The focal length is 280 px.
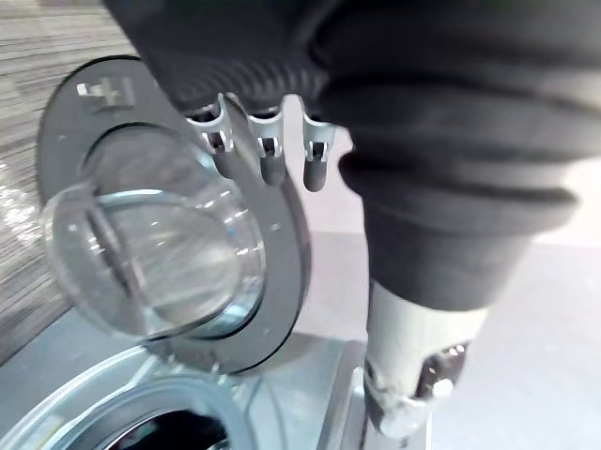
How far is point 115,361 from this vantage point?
48.0cm

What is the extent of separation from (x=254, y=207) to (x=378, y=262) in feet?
0.63

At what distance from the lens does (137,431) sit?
0.41 m

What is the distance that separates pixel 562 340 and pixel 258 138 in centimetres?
80.7

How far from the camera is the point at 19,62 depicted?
549mm

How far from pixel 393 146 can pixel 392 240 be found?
2.6cm

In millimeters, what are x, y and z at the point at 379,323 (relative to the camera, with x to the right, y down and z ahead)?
(31, 38, 121)

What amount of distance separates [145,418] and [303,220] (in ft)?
1.32

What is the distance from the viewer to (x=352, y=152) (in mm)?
67

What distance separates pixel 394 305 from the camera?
0.08m

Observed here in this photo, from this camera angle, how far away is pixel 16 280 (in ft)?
1.88

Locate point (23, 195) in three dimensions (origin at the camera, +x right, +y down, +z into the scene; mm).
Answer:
(-581, -78, 579)

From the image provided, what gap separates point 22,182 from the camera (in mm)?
575

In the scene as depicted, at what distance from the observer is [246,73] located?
0.203 ft

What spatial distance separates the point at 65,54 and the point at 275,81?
0.85 m

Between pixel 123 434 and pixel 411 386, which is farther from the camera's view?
pixel 123 434

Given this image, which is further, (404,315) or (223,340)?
(223,340)

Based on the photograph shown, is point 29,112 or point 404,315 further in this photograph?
point 29,112

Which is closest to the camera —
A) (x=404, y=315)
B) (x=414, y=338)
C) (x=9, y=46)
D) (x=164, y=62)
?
(x=164, y=62)

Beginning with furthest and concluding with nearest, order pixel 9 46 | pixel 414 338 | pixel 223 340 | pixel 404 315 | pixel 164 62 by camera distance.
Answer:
1. pixel 9 46
2. pixel 223 340
3. pixel 414 338
4. pixel 404 315
5. pixel 164 62

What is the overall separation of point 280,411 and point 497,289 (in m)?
0.37

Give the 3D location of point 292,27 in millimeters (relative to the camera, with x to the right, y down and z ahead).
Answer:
(-3, -36, 50)

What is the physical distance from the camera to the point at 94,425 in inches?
16.29
